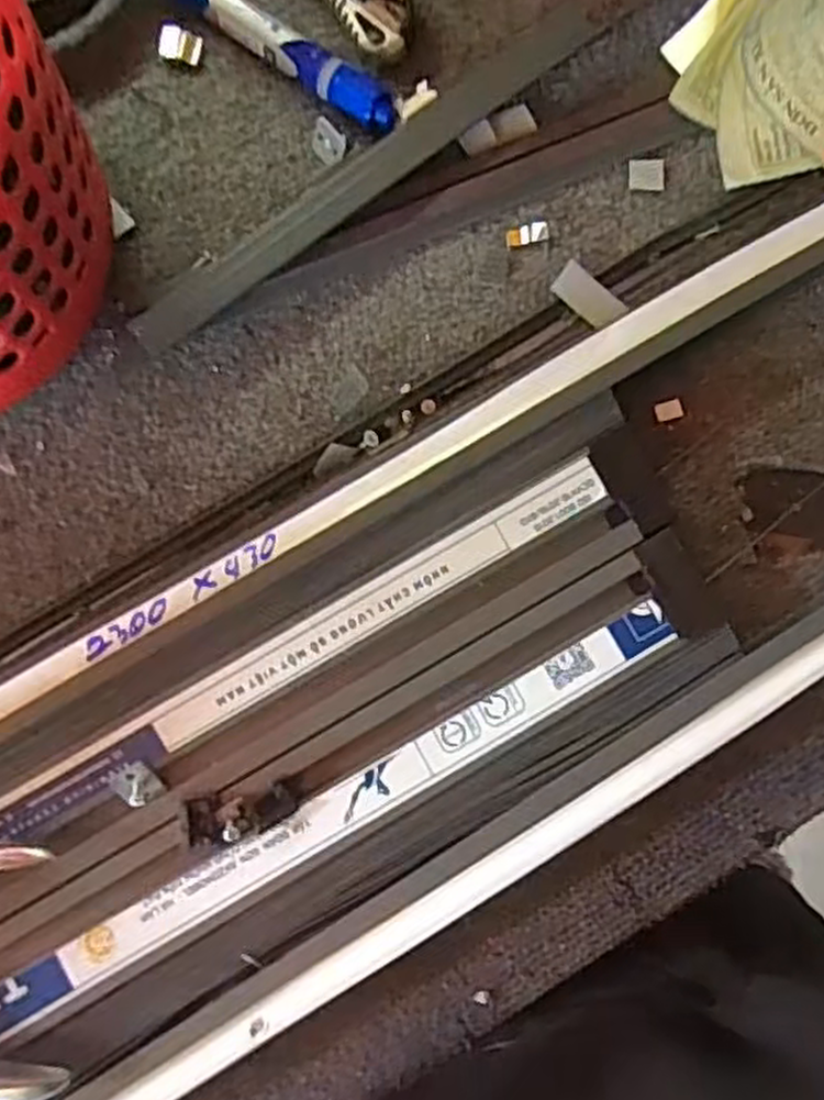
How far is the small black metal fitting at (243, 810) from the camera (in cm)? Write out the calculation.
Edges: (187, 828), (302, 803)
True span ≈ 4.9 cm
Span in pixels = √((302 − 187)² + (828 − 803)²) = 118 px
Focal length ≈ 830 px
Depth = focal length × true span ÷ span in pixels = 830 × 4.9 ÷ 118 = 34.5 cm
